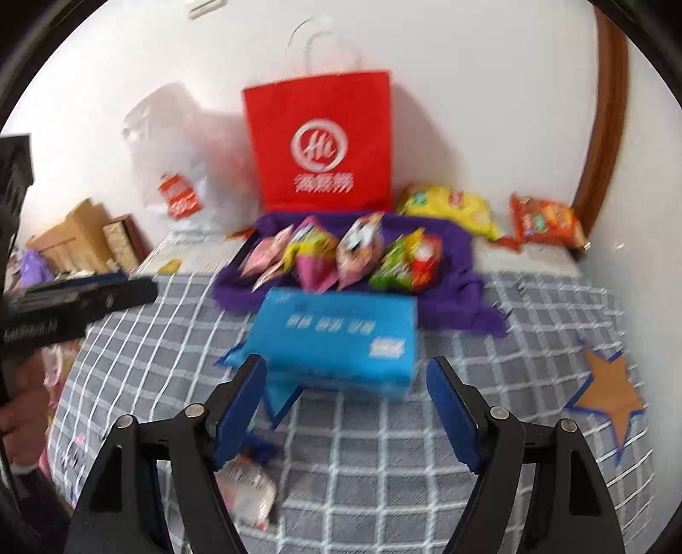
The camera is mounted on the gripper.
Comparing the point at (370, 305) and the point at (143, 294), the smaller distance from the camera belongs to the point at (143, 294).
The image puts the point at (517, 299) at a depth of 31.1 centimetres.
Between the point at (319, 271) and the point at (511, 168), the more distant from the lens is the point at (511, 168).
